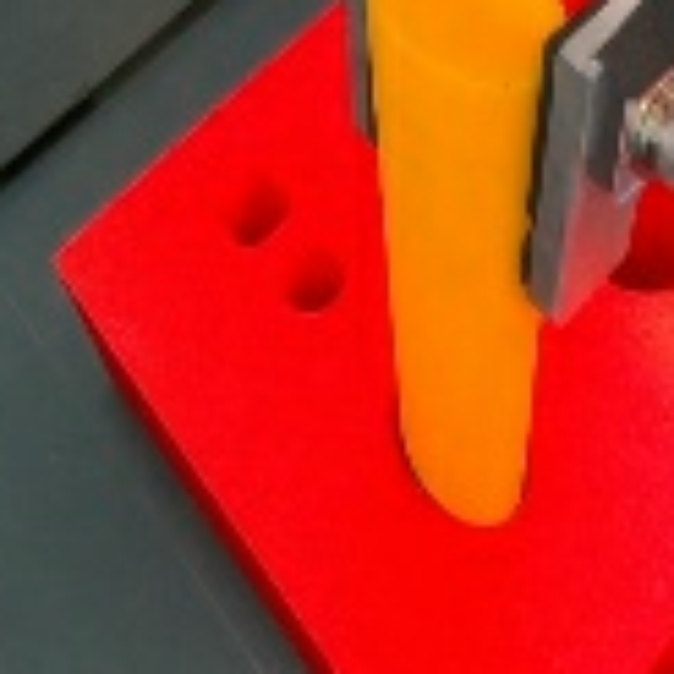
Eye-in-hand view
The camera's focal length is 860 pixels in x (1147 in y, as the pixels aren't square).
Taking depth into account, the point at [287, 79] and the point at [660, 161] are 17 centimetres apart.
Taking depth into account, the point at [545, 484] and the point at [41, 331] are 18 centimetres apart.
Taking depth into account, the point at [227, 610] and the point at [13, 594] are 6 centimetres apart.
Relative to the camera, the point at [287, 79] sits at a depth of 26 centimetres.
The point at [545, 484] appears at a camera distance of 20 centimetres.
